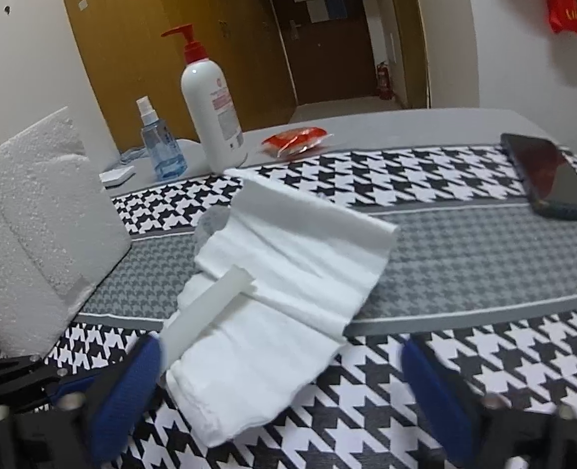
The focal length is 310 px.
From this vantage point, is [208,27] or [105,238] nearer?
[105,238]

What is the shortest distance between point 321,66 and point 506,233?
12.344 feet

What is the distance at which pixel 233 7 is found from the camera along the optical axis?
1816 millimetres

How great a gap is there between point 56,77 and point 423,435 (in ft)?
5.80

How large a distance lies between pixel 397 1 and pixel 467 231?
8.763 ft

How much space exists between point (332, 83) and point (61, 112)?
12.356 ft

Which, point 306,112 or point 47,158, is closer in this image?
point 47,158

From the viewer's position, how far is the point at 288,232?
0.18 metres

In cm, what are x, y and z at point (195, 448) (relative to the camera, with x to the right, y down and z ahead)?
(-4.5, 10.5, 11.9)

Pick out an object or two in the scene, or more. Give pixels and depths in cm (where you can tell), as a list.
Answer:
- houndstooth tablecloth [503,384]: 10.8 cm
- pump bottle [212,110]: 33.0 cm
- red packet [294,141]: 35.2 cm
- towel [274,310]: 15.5 cm
- strip [209,305]: 15.5 cm
- black phone [549,175]

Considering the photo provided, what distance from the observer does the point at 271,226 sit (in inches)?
7.35

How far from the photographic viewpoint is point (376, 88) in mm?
3378

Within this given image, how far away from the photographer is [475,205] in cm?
22.0

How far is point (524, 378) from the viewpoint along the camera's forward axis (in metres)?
0.10

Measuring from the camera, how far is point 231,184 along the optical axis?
349 mm

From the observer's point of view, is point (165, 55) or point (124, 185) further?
point (165, 55)

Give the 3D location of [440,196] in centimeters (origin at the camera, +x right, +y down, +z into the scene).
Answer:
(13.1, -3.4, 24.0)

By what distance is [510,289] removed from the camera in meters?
0.15
